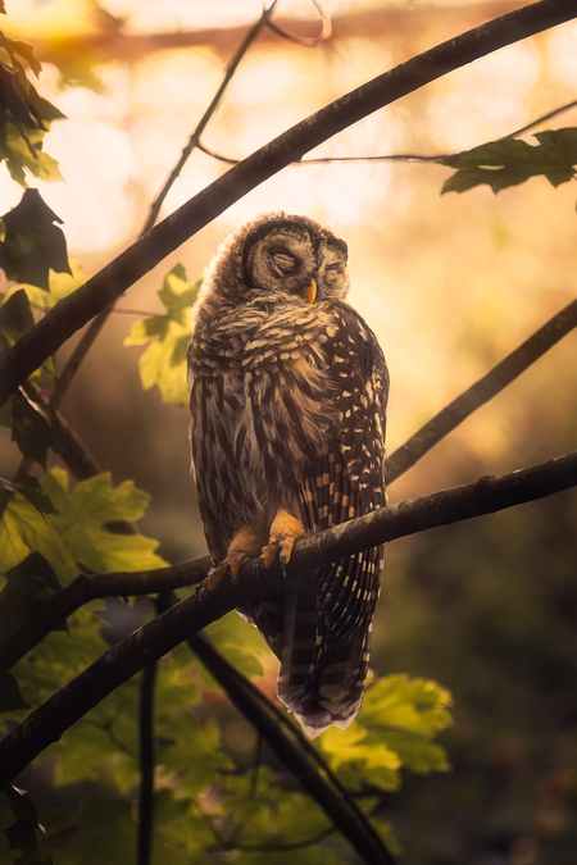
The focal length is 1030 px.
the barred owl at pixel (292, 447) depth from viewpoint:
34.6 in
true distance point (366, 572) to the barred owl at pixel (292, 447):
4.8 in
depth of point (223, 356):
35.2 in
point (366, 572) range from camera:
34.5 in
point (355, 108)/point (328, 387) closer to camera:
Point (355, 108)
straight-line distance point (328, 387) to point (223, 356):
3.8 in
